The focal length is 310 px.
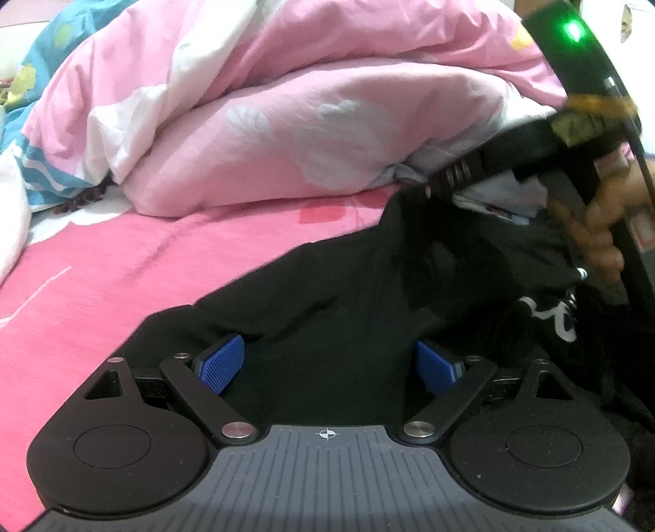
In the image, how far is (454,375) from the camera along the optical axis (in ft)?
0.304

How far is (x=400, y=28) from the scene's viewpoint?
208mm

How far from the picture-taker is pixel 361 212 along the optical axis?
29.3cm

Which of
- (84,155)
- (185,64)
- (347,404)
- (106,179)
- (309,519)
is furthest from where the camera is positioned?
(106,179)

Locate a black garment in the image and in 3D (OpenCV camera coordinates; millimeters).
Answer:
(348, 294), at (11, 14, 169)

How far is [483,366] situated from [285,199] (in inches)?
9.60

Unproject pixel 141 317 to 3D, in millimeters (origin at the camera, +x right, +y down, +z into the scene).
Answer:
(-110, 28, 152)

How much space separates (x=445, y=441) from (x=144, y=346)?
0.124m

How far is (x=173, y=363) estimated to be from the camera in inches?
3.43

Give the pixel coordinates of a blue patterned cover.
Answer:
(36, 82)

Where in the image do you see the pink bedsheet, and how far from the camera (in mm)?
(122, 266), 183 mm

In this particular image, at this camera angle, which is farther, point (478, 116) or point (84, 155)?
point (478, 116)

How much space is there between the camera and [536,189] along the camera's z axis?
31.6 centimetres

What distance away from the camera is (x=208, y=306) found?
0.146 m

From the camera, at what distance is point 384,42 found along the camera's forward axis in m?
0.216

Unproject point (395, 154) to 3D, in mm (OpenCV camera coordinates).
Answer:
(71, -122, 307)

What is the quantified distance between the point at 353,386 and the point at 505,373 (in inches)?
2.52

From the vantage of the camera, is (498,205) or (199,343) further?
(498,205)

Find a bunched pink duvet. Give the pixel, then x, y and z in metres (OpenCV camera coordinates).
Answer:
[328, 131], at (-0.001, -0.116, 0.242)

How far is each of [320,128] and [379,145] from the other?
7.3 cm

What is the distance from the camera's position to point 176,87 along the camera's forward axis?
0.185 meters
